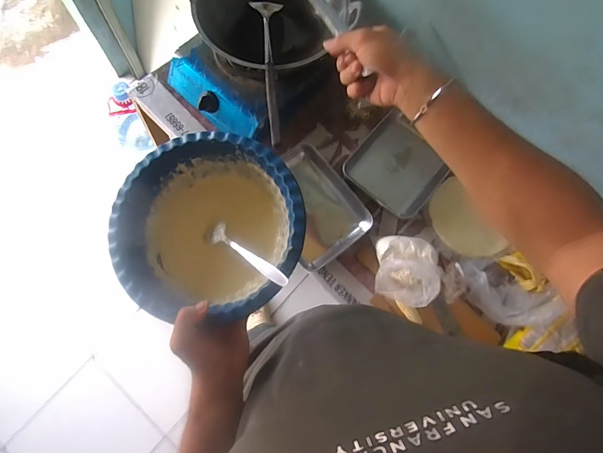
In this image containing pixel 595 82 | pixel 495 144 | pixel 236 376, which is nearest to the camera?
pixel 495 144

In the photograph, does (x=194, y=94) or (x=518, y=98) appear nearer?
(x=518, y=98)

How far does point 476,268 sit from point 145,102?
0.901 m

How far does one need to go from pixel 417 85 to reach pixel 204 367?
379mm

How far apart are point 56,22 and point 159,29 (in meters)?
0.877

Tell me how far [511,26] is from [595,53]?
14.4cm

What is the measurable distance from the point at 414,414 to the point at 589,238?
0.798 ft

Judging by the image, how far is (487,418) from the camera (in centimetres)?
20.7

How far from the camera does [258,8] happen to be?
0.766 m

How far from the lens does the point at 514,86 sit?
2.480 feet

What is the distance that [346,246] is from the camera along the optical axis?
83.8cm

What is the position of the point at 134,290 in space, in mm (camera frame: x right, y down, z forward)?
(-193, 73, 414)

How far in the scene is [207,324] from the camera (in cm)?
40.2

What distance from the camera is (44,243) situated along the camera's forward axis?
1797 millimetres

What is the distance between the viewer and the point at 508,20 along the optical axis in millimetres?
683

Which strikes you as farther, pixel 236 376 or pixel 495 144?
pixel 236 376

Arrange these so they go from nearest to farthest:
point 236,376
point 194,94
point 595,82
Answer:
1. point 236,376
2. point 595,82
3. point 194,94

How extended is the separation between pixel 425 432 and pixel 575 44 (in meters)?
0.737

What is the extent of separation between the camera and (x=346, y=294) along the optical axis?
828 millimetres

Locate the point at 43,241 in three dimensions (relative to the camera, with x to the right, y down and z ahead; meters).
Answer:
(-1.315, 0.074, 1.808)

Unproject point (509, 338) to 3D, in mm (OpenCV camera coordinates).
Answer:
(441, 237, 799)

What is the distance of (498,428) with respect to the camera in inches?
7.83

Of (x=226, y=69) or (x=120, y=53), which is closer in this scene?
(x=226, y=69)
